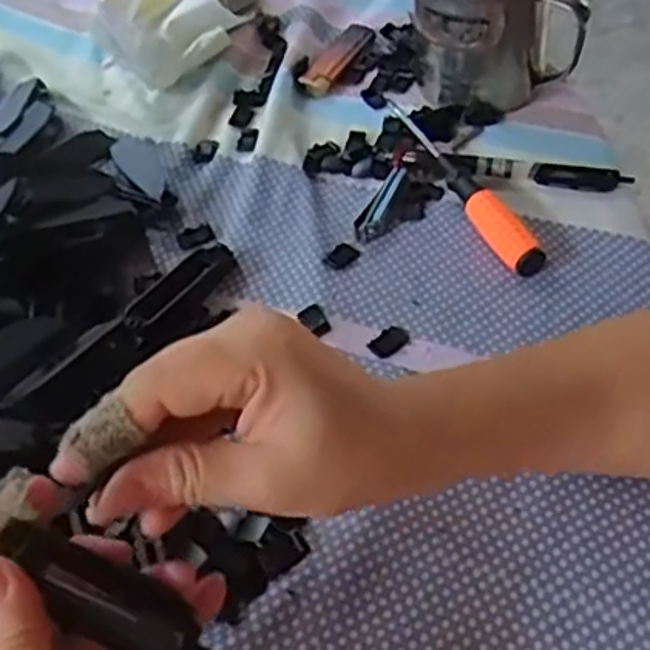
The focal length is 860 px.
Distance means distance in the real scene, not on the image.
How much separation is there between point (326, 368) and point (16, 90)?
0.433 metres

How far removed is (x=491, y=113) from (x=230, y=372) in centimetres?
35.0

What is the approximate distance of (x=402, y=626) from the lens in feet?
1.166

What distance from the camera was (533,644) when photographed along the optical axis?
34.5 centimetres

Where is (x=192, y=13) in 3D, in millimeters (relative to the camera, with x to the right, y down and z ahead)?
(-92, -215, 588)

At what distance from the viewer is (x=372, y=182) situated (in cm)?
52.5

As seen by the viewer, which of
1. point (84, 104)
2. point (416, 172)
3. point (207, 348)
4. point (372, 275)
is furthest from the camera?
point (84, 104)

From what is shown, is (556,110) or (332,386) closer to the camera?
(332,386)

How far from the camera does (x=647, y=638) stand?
1.116 feet

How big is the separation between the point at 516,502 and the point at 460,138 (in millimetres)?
256

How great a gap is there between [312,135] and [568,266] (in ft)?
0.636

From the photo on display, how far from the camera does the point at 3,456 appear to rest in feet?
1.251

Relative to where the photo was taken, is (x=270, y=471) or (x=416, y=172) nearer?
(x=270, y=471)

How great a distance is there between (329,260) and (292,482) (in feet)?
0.712

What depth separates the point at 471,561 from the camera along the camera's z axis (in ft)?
1.208

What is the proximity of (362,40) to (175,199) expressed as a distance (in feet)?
0.639

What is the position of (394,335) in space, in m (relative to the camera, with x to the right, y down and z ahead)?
(0.036, 0.005, 0.442)

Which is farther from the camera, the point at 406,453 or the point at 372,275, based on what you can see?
the point at 372,275

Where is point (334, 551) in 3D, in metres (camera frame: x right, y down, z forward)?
(0.004, 0.095, 0.371)

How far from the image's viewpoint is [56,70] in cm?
64.5

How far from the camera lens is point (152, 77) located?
58.7 centimetres

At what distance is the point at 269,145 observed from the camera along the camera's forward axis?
0.541 m

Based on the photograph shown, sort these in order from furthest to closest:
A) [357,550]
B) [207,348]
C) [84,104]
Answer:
[84,104] > [357,550] > [207,348]
